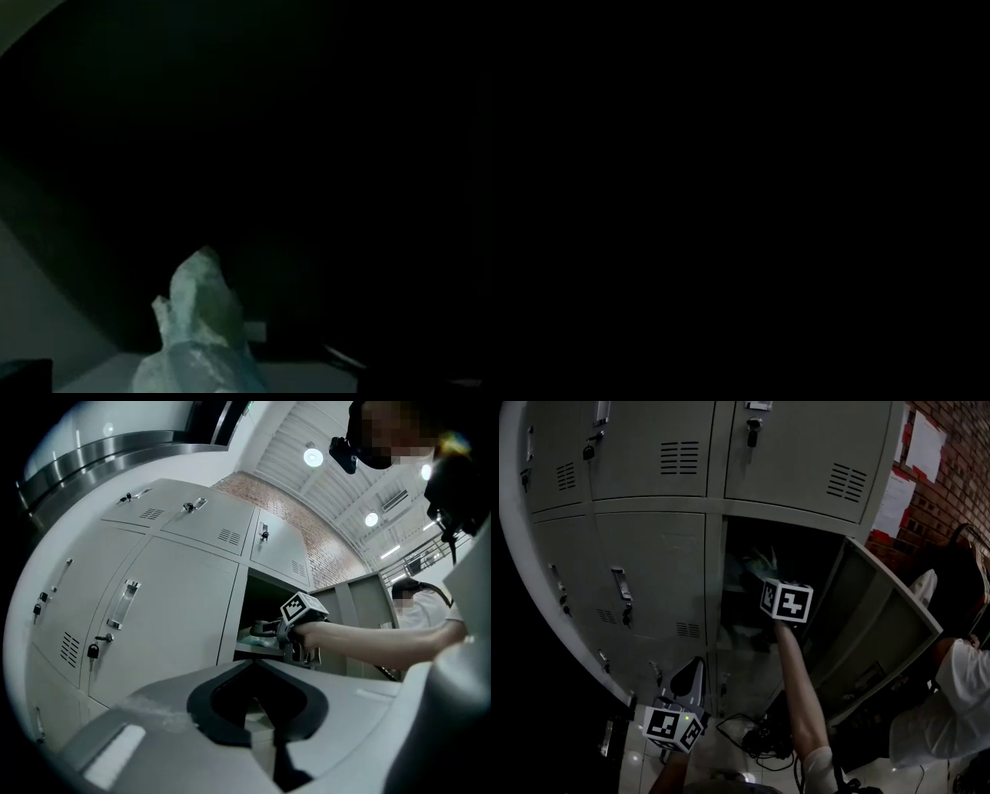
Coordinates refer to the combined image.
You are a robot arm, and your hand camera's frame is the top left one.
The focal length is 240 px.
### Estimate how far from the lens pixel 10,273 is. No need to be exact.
10cm

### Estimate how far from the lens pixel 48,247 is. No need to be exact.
14cm

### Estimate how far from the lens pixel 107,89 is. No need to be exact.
12cm

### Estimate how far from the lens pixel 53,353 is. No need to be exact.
11cm

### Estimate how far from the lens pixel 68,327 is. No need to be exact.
14cm

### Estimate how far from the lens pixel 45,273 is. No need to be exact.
13cm

